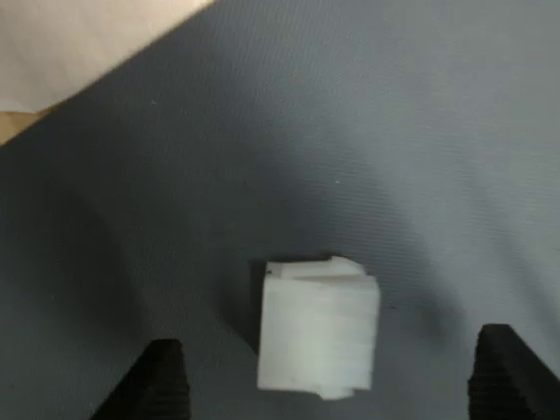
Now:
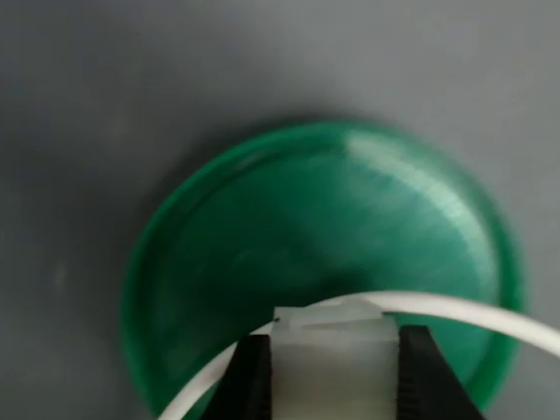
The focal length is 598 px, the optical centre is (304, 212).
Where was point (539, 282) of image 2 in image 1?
out of view
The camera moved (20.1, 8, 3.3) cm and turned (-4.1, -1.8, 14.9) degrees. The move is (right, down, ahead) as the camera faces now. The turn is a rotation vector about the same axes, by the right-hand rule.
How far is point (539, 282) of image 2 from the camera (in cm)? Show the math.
Same point in image 1: out of view, so can't triangulate
Depth by eye ≈ 14.6 cm
